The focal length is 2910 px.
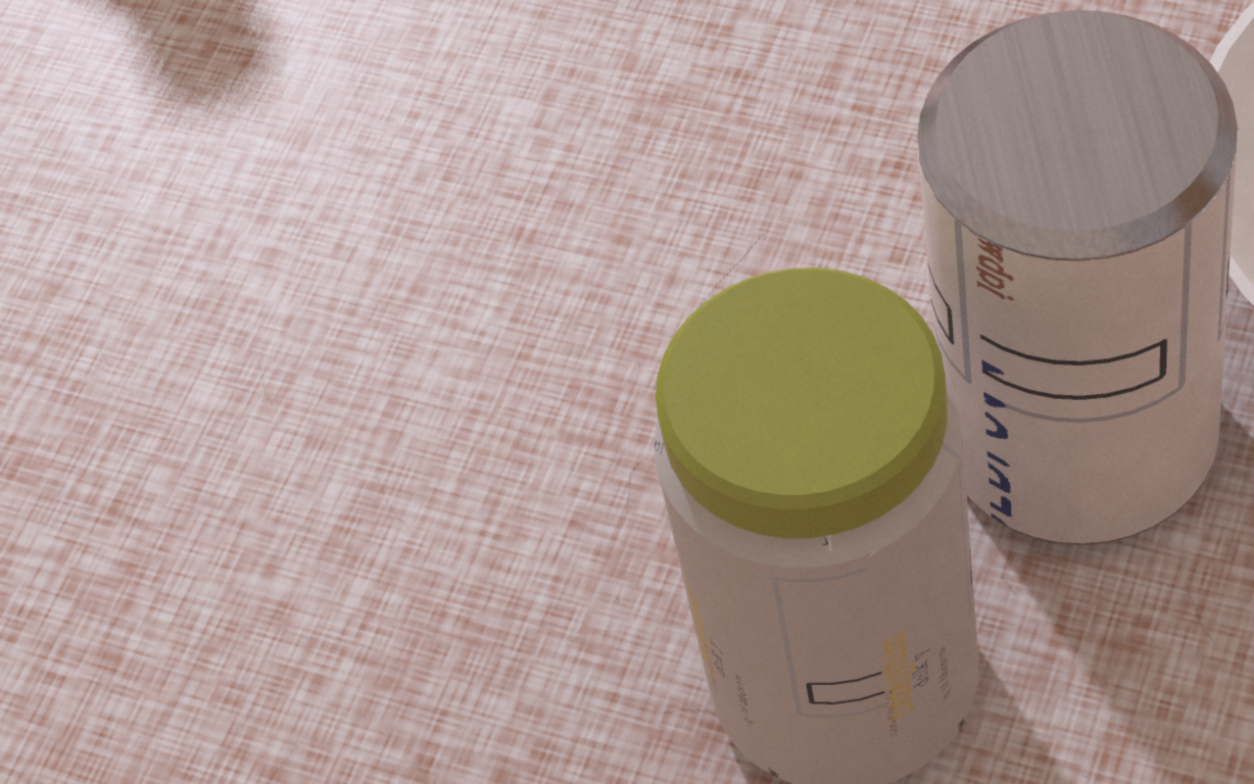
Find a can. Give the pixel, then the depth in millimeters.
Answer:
[1081, 269], 593 millimeters

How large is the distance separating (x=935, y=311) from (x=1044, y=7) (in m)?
0.163

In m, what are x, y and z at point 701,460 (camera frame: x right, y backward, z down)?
(0.015, -0.566, 0.013)

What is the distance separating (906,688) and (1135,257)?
10.5 centimetres

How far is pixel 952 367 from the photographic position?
0.653 m

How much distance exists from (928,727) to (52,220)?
29.0 cm

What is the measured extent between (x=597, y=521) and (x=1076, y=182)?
0.169 meters

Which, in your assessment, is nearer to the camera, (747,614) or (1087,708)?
(747,614)

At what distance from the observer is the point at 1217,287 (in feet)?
2.053

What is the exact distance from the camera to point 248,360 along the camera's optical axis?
0.751m

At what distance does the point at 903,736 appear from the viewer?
639mm

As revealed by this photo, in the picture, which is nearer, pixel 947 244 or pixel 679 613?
pixel 947 244

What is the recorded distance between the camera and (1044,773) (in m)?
0.657

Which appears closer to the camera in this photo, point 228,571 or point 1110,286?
point 1110,286

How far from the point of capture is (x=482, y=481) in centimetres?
72.1

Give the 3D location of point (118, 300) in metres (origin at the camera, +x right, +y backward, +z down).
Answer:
(-0.134, -0.768, -0.024)

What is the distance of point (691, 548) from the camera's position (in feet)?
1.940

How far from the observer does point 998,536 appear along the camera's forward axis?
0.693 metres
